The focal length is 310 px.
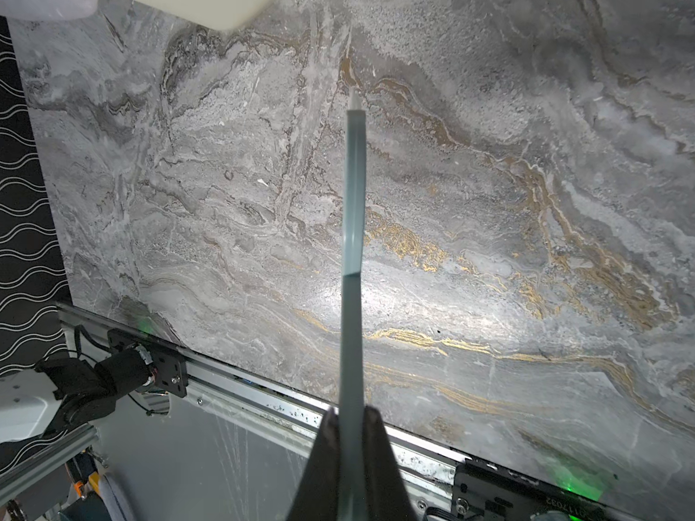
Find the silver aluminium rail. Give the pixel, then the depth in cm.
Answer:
[234, 385], 45.0 cm

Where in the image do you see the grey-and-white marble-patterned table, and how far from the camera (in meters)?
(496,199), 0.244 meters

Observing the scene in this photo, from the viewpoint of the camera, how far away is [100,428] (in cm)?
69.9

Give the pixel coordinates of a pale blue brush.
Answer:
(352,199)

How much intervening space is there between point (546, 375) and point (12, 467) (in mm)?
951

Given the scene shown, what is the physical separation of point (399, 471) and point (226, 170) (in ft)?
1.191

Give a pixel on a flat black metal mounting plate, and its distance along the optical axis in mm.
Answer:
[520, 490], 288 mm

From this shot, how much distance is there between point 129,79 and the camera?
1.323 feet

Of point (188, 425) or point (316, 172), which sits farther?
point (188, 425)

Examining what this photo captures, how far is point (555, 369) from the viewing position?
0.255m

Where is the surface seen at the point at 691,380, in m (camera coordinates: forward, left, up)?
(0.217, -0.241, -0.078)

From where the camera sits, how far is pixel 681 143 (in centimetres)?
19.0

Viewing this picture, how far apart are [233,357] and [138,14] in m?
0.424

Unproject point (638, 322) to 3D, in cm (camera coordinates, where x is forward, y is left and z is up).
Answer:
(22.2, -21.0, -4.2)

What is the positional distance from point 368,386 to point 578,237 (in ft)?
0.787

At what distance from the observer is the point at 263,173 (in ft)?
1.120

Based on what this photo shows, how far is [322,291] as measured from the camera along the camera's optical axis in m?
0.343

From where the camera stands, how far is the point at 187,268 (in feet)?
1.443

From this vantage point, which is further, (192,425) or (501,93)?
(192,425)

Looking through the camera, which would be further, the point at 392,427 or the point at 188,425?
the point at 188,425

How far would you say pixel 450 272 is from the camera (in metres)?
0.275
